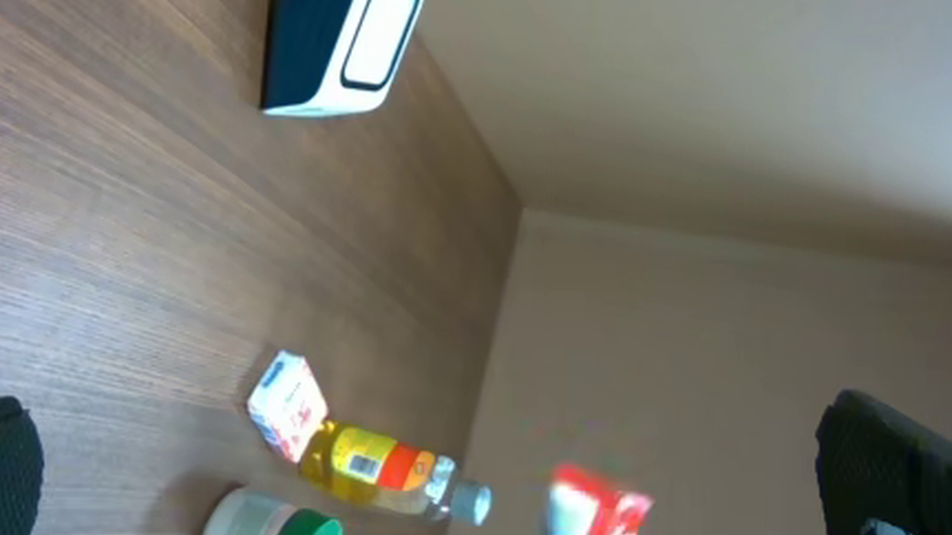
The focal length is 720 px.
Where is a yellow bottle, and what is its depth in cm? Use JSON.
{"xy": [363, 467], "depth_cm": 60.6}
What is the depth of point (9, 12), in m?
0.33
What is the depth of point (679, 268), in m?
1.05
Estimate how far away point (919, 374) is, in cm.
90.0
